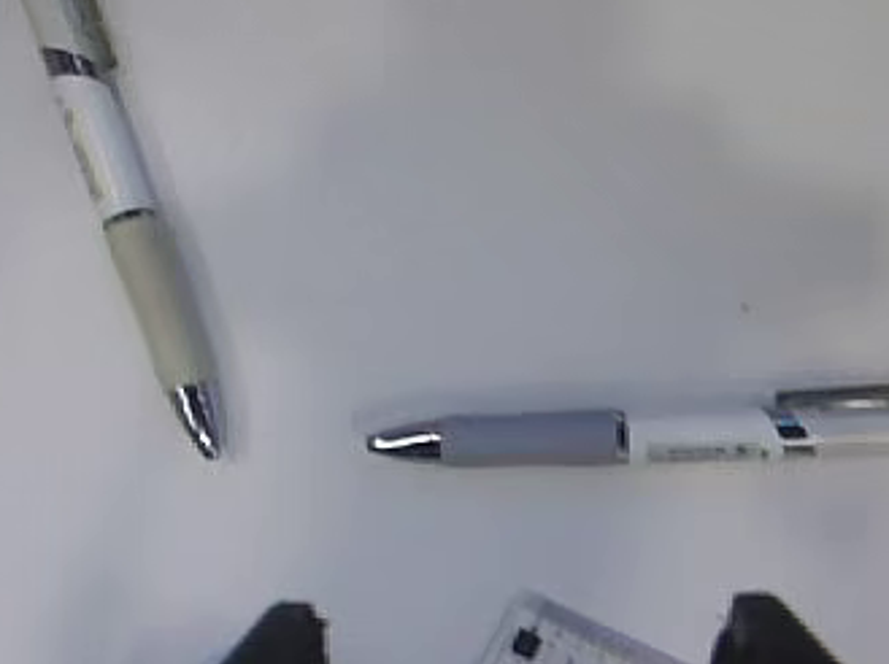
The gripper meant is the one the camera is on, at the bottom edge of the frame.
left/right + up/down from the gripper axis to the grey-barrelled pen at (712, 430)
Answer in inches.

right 1.8 inches, down 2.3 inches

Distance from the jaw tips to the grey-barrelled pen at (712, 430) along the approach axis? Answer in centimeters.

~15.1 centimeters

